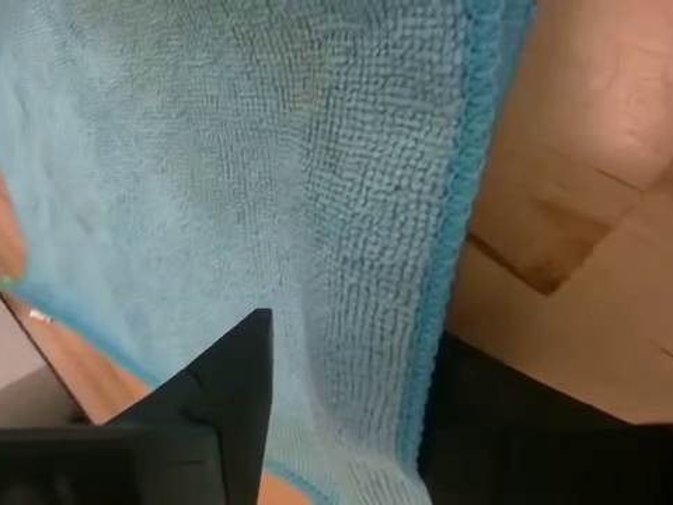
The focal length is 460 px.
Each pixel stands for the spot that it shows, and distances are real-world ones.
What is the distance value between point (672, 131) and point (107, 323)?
0.222 metres

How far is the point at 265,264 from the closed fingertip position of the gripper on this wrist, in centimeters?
2.5

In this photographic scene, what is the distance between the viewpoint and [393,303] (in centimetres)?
8.7

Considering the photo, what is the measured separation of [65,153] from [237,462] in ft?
0.507

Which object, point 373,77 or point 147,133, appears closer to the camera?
point 373,77

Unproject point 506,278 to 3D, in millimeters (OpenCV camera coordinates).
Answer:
(27, 4, 75)

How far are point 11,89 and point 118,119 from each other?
0.305 ft

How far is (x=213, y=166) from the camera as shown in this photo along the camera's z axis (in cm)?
11.1

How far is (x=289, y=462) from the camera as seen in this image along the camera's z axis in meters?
0.145

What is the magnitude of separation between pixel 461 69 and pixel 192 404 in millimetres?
59

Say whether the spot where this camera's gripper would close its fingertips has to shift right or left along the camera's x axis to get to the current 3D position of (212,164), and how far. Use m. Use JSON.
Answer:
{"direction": "left", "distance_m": 0.033}

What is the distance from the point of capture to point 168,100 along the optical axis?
0.113 metres

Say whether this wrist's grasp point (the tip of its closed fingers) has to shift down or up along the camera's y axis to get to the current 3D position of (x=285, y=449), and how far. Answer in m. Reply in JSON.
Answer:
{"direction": "down", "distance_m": 0.044}

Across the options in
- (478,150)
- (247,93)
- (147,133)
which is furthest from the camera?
(147,133)

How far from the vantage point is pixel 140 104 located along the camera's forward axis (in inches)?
4.81

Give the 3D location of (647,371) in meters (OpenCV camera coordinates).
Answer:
(0.043, 0.016, 0.066)

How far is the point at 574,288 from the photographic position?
68mm

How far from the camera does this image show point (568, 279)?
6.8 centimetres

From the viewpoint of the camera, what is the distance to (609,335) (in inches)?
2.66

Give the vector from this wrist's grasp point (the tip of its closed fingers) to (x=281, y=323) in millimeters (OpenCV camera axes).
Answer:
(-16, 0, 6)

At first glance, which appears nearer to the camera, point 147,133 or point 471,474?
point 471,474

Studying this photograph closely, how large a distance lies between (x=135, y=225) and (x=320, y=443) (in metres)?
0.094

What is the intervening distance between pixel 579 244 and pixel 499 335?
0.022m

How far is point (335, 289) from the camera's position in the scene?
9.5 cm

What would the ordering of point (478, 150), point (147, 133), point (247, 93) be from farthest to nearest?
point (147, 133)
point (247, 93)
point (478, 150)

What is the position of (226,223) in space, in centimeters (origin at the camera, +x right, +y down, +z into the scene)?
(-2.9, -0.8, 11.7)

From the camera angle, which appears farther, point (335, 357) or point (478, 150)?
point (335, 357)
